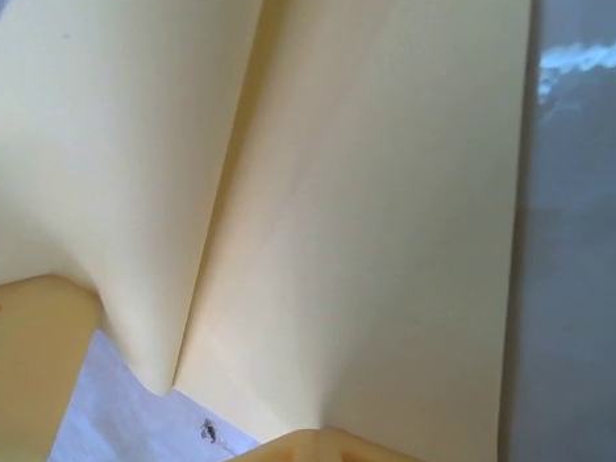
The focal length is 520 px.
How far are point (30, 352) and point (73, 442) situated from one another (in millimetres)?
158

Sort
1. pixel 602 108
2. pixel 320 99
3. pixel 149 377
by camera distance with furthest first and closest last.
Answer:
1. pixel 149 377
2. pixel 320 99
3. pixel 602 108

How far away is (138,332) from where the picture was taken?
10.4cm

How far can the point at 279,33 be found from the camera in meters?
0.066

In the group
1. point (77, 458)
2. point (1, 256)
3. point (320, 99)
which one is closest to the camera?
point (320, 99)

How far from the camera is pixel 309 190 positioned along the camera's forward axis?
73 millimetres

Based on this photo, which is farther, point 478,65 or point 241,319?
point 241,319

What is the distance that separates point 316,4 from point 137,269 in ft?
0.181

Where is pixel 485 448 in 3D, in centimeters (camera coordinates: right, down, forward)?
(2.3, 2.9, 6.6)

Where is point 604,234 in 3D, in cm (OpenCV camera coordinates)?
(2.8, 0.0, 4.8)

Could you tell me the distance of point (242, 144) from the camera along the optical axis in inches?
3.08

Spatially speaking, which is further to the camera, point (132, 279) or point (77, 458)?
point (77, 458)

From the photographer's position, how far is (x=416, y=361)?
6.9cm

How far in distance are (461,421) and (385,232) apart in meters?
0.027

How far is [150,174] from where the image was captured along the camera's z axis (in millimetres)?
79

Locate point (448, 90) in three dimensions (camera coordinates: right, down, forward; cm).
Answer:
(1.5, -1.5, 5.5)

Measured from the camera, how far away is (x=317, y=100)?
6.7cm

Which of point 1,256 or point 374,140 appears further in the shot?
point 1,256

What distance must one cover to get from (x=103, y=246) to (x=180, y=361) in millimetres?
39

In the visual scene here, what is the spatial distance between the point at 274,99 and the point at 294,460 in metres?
0.053

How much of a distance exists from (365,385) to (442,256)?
0.027 meters

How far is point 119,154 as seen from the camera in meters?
0.078

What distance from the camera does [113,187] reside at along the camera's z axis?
3.24 inches
